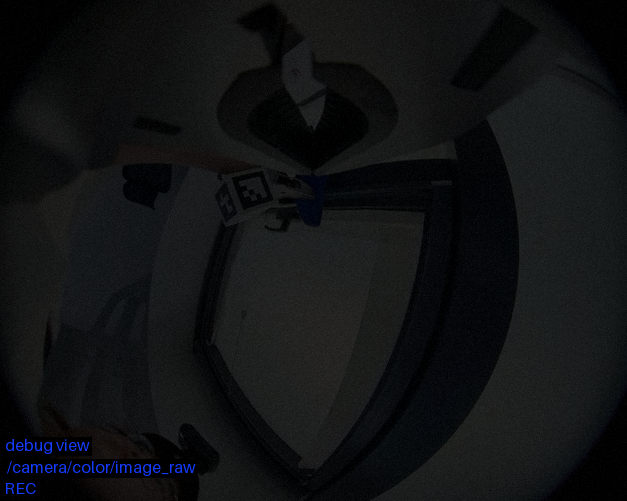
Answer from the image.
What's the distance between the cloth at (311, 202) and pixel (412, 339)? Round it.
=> approx. 31 centimeters
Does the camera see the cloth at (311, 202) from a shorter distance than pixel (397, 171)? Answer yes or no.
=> no
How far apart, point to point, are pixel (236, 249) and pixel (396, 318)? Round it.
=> approx. 72 centimeters
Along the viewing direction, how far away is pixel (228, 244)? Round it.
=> approx. 68 centimeters
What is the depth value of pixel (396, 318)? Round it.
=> approx. 24 centimeters
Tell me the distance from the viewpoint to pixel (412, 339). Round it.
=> approx. 15 centimeters
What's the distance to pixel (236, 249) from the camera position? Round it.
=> approx. 69 centimeters
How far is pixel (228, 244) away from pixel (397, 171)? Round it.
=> approx. 75 centimeters
